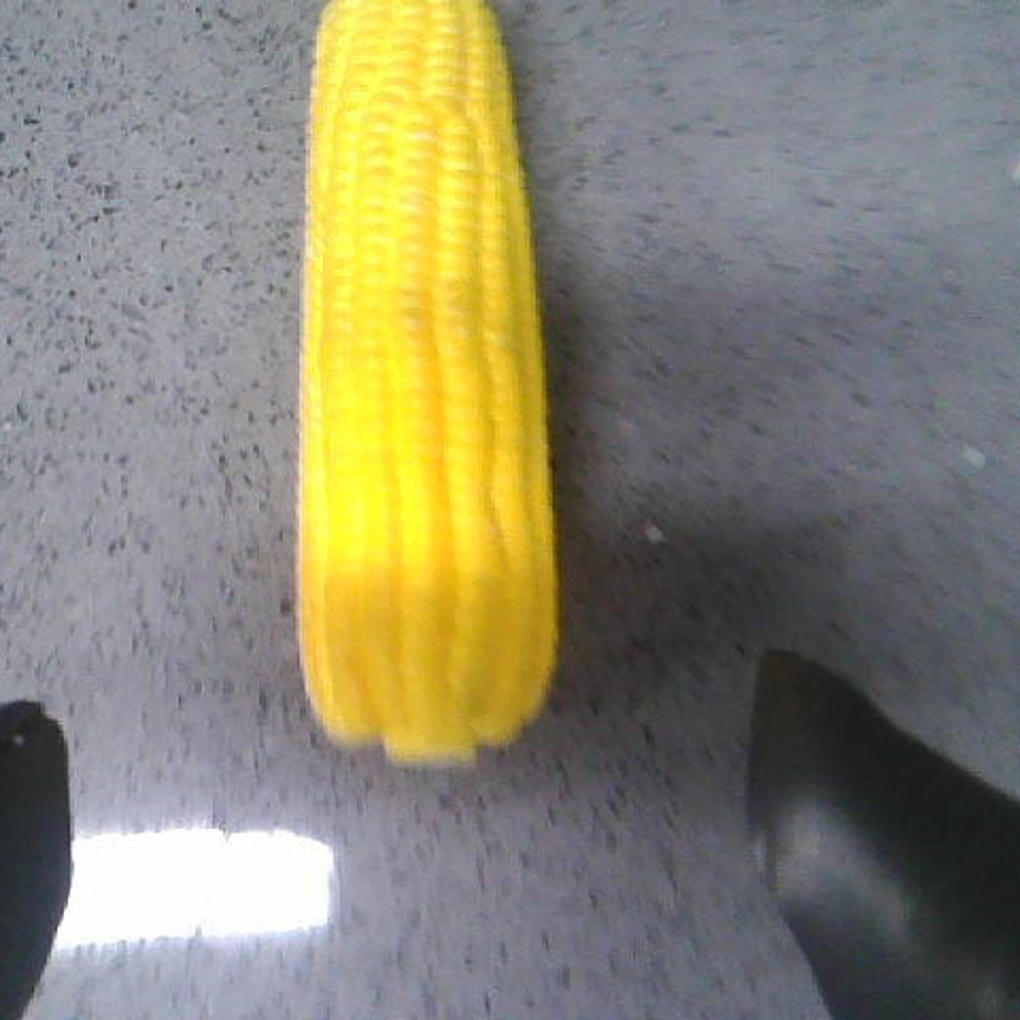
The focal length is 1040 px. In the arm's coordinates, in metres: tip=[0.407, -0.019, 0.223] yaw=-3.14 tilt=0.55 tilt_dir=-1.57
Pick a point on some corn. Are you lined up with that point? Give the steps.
Corn: at (430, 610)
Where the gripper would land: (422, 740)
Error right in the image ≈ 0.002 m
Error up in the image ≈ 0.023 m
Image right, in the arm's axes = (cos(yaw), sin(yaw)) = (cos(-3.14), sin(-3.14)) = (-1.000, -0.002)
Image up, in the arm's axes = (-sin(yaw), cos(yaw)) = (0.002, -1.000)
Move = error right * image right + error up * image up = 0.002 * (-1.000, -0.002) + 0.023 * (0.002, -1.000) = (-0.002, -0.023) m
Target = tip + move = (0.407, -0.019) + (-0.002, -0.023) = (0.405, -0.042) m
Distance to move = sqrt((-0.002)^2 + (-0.023)^2) = 0.023 m
Lined up (within 0.02 m)? 0.023 >= 0.02, so no
